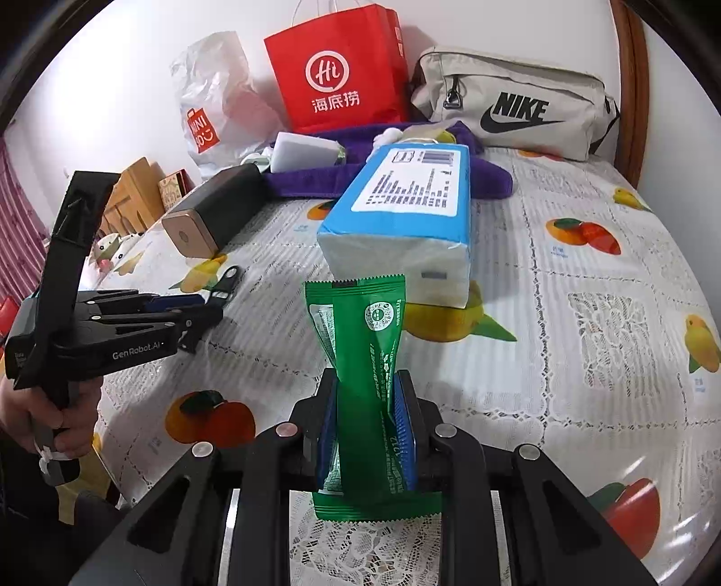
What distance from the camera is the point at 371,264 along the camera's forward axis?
16.3 cm

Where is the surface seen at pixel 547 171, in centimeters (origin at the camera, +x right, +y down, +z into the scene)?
(24.9, -18.5, 28.9)

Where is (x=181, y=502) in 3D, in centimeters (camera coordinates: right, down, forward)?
(-4.8, 5.2, 4.7)

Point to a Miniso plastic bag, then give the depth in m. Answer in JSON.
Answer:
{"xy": [212, 108], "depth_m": 0.368}

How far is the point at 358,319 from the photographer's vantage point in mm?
135

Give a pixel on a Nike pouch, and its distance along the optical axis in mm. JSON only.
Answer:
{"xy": [518, 99], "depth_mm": 287}

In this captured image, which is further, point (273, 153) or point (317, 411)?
point (273, 153)

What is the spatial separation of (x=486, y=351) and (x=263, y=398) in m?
0.132

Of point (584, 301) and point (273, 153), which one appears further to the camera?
point (273, 153)

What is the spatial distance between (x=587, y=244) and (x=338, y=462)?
255 mm

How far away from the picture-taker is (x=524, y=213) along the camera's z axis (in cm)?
22.7

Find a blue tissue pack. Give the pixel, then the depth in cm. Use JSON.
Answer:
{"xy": [405, 217], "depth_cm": 14.8}

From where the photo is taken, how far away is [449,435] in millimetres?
74

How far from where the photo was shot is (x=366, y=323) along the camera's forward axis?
5.27 inches

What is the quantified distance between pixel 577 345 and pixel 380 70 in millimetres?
470

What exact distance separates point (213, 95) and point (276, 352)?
51.7 cm

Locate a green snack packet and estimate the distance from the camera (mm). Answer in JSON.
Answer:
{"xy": [365, 343], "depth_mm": 128}

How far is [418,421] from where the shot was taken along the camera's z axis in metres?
0.083

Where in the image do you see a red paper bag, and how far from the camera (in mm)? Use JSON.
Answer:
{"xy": [342, 72], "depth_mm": 350}

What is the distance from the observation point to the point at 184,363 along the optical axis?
0.181 metres

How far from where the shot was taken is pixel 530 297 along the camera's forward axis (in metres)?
0.164

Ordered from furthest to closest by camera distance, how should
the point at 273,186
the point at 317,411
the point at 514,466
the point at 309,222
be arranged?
the point at 273,186
the point at 309,222
the point at 317,411
the point at 514,466
